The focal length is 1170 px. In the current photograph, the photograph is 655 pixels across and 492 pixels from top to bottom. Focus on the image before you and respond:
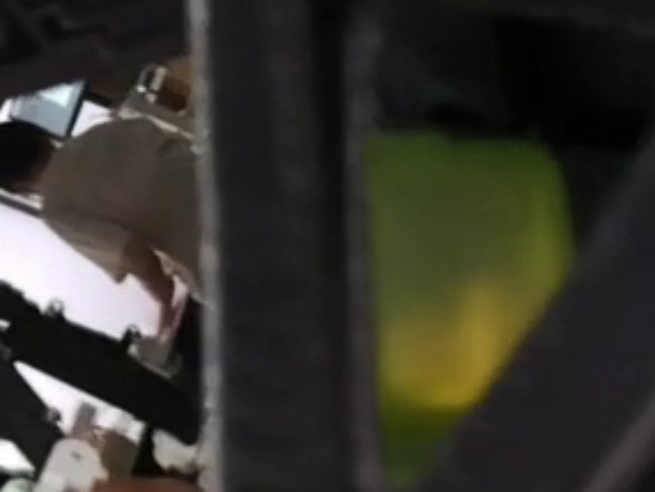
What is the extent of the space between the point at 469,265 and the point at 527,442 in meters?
0.024

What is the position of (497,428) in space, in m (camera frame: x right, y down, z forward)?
(0.011, 0.012, 0.074)

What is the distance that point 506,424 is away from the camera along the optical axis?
2.92 inches

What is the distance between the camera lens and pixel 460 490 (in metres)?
0.074

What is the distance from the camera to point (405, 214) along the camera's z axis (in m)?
0.097

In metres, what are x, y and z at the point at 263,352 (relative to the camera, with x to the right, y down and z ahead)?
(-0.004, 0.007, 0.080)

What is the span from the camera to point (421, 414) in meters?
0.088

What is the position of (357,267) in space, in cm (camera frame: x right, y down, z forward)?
(0.2, 0.2, 8.4)

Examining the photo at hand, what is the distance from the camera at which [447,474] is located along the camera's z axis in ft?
0.243

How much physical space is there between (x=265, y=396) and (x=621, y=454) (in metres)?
0.024

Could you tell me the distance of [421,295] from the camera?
9.3 cm

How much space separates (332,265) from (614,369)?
21 mm

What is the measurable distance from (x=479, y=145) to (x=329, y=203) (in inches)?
0.92

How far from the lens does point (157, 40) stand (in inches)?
6.21

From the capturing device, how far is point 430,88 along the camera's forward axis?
142 mm

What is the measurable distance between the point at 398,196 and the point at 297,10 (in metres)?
0.020

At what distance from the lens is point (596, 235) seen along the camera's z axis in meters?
0.076
